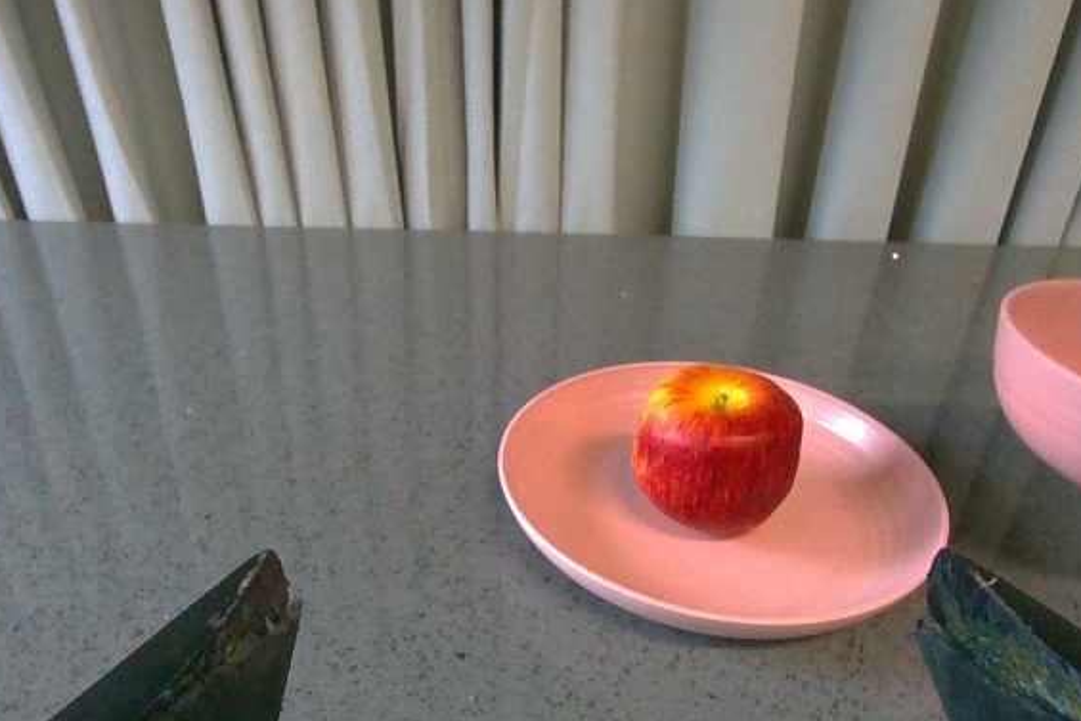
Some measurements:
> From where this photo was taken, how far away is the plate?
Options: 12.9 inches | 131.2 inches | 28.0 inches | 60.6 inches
12.9 inches
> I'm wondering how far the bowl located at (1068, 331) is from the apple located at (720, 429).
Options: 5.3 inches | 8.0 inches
8.0 inches
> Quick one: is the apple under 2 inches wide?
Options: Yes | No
No
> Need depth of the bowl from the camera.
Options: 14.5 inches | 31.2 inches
14.5 inches
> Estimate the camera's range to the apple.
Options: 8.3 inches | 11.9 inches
11.9 inches
